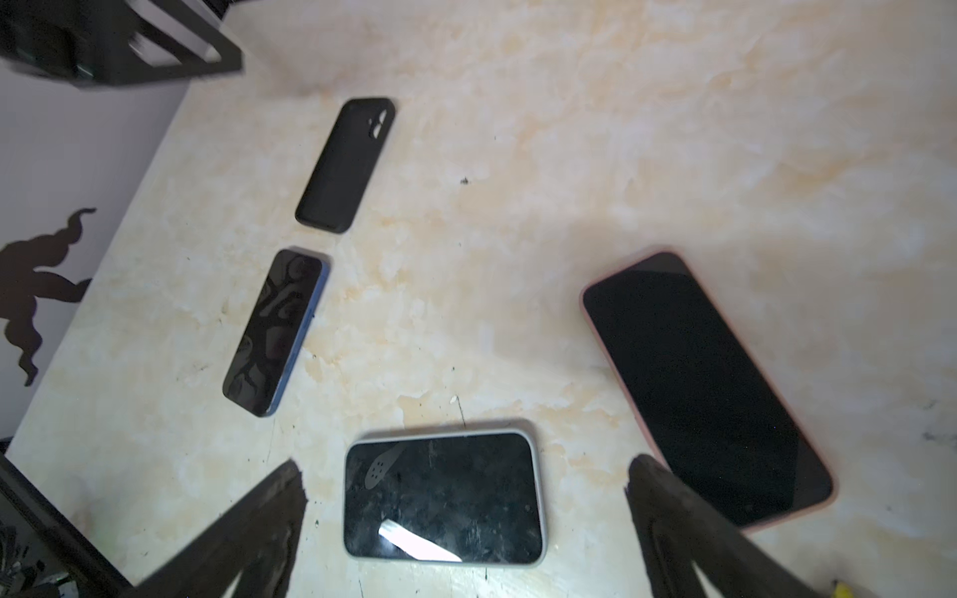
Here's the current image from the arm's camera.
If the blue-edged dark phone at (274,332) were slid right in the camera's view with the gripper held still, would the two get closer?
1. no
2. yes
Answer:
2.
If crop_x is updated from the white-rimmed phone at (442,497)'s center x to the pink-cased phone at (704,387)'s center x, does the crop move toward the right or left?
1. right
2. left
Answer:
1.
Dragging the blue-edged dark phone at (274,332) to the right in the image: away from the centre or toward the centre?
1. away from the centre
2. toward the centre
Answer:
2.
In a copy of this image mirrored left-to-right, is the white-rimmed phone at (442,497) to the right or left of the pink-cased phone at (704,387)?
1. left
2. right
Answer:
2.
